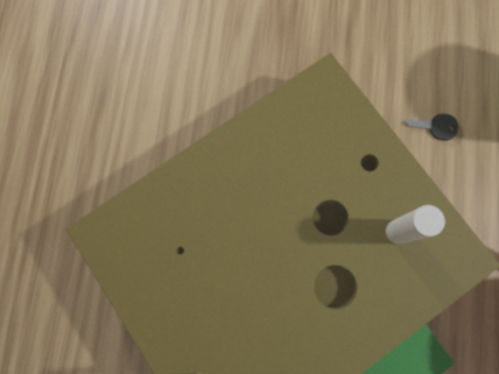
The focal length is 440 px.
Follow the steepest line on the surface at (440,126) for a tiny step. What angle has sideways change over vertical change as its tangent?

90 deg

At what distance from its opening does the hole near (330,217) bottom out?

1.8cm

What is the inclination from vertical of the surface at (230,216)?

90 deg

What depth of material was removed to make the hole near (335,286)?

1.2cm

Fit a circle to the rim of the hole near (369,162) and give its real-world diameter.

1.2cm

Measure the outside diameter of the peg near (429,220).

1.5cm

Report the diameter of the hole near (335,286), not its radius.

2.6cm

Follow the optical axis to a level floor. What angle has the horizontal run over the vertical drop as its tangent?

12 deg

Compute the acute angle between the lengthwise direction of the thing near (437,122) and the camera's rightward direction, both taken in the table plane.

9 deg

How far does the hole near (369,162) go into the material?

1.4cm

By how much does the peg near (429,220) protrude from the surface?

6.0cm

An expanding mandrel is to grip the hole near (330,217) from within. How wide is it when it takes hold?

2.3cm

